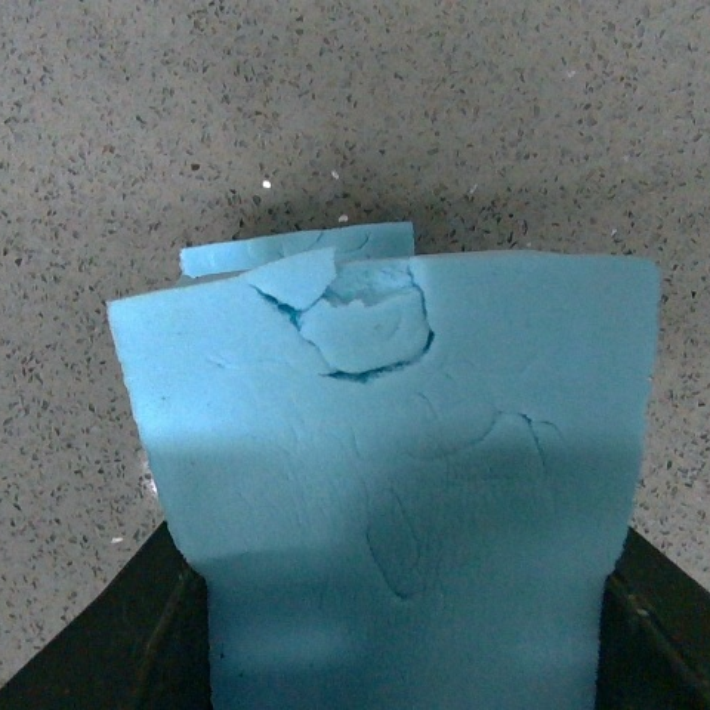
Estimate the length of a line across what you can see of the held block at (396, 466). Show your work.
True size ≈ 5.7 cm
Opposite edges: (150, 466), (639, 466)
Size in pixels = 639 − 150 = 489 px
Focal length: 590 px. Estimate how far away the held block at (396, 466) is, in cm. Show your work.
Depth = focal length × true size / size in pixels = 590 × 5.7 / 489 = 6.9 cm
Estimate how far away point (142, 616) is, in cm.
6.4
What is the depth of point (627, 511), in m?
0.07
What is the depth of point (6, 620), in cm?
21.0
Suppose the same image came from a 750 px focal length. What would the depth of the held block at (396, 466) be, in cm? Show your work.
Depth = focal length × true size / size in pixels = 750 × 5.7 / 489 = 8.7 cm
